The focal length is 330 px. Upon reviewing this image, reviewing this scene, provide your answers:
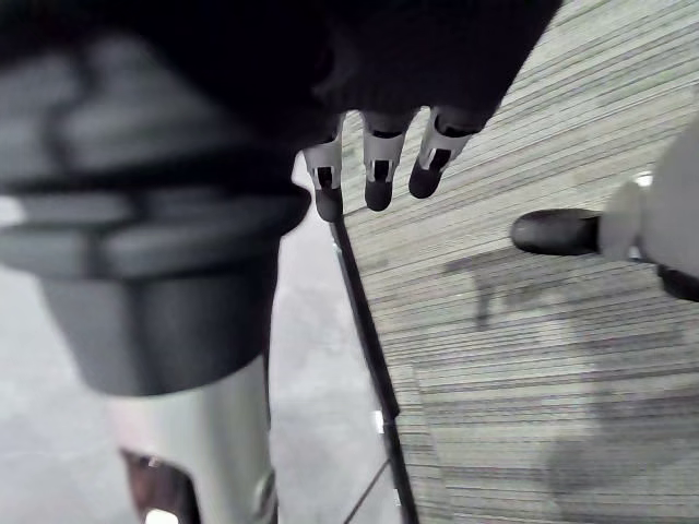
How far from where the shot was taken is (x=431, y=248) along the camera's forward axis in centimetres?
67.4

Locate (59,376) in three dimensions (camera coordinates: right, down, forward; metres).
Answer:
(-0.240, 0.088, 0.283)

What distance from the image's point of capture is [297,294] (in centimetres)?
56.4

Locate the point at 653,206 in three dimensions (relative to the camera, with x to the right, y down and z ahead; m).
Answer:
(0.224, -0.047, 0.234)

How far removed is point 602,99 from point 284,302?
598 mm

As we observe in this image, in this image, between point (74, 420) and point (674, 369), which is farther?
point (674, 369)

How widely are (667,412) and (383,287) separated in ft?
1.67

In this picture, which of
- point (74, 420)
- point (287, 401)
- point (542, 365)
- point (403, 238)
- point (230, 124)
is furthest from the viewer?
point (403, 238)

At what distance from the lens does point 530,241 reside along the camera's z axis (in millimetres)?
570

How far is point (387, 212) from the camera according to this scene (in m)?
0.71

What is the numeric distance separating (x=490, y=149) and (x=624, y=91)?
0.20m

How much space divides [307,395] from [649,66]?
72.7 centimetres

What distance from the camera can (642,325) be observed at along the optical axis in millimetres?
519

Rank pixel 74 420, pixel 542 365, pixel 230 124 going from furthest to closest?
pixel 542 365 > pixel 74 420 > pixel 230 124

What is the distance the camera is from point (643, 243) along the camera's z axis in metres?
0.26

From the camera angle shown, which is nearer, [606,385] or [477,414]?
[606,385]

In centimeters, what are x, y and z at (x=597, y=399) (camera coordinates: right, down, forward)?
(43.6, 21.2, 55.7)

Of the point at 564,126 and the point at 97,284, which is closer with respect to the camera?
the point at 97,284

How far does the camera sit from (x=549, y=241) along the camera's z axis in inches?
21.29

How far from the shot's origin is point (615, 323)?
21.13 inches

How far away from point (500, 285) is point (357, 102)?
0.63 metres

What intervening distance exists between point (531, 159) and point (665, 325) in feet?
1.09

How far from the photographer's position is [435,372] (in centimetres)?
69.1
